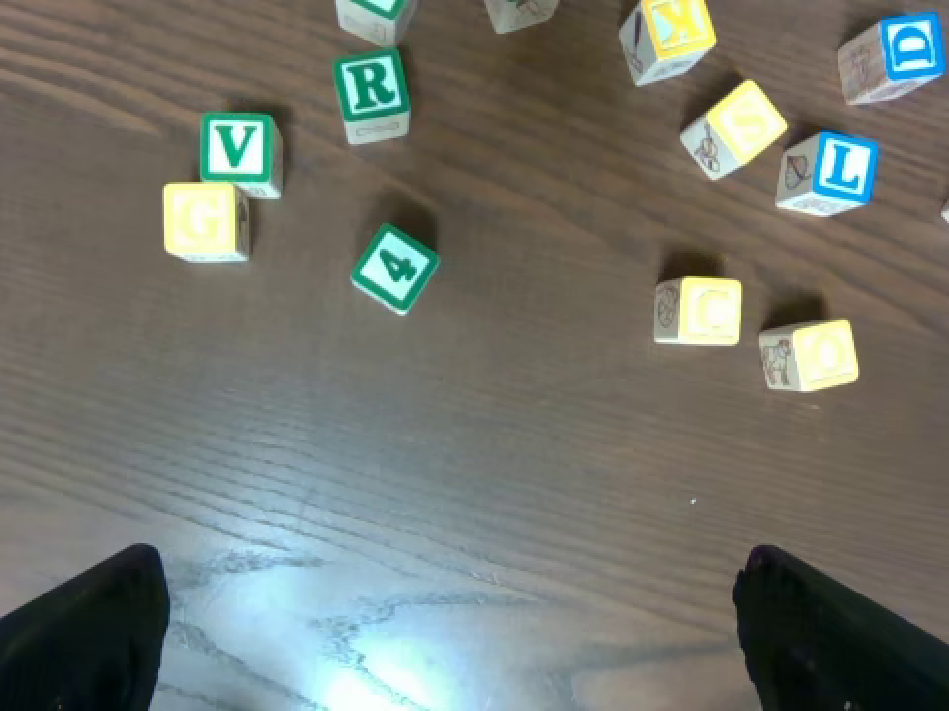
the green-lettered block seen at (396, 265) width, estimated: 2.9 centimetres.
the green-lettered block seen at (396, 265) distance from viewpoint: 28.3 centimetres.
